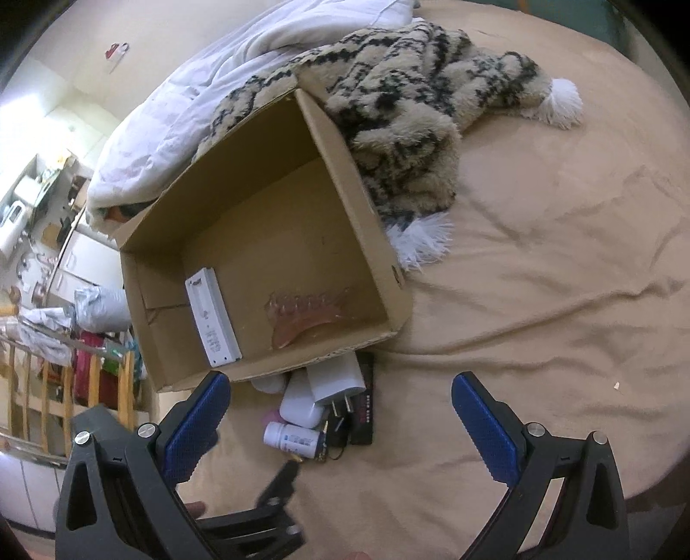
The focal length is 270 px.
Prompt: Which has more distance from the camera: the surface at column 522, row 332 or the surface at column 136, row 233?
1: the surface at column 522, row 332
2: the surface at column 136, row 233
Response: 2

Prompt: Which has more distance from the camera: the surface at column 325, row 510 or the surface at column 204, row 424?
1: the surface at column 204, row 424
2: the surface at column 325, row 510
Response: 2

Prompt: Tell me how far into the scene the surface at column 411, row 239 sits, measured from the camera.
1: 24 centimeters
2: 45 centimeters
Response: 1

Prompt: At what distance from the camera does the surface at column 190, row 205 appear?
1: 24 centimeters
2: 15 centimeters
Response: 1

